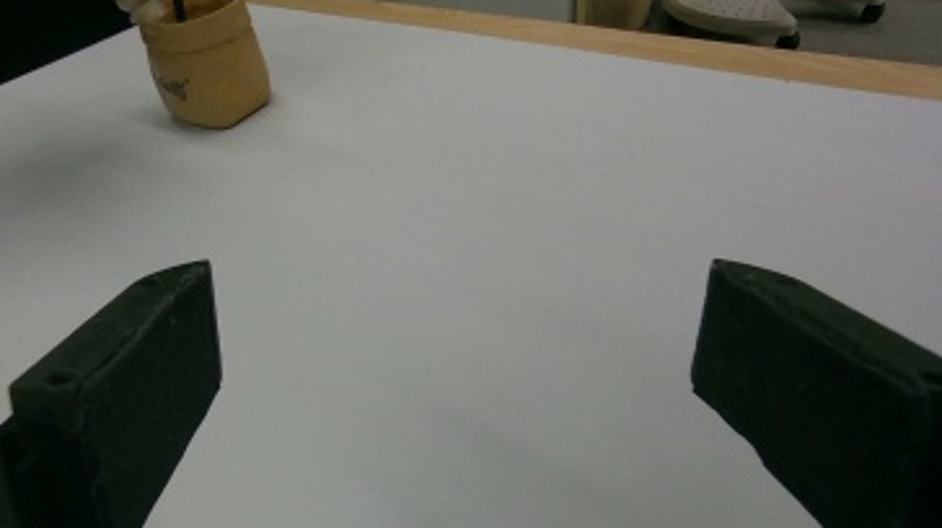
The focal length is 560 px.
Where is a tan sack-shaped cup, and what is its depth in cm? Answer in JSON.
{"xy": [210, 73], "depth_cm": 37.1}
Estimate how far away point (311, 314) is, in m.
0.250
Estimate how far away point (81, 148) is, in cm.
40.2
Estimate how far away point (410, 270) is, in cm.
26.4
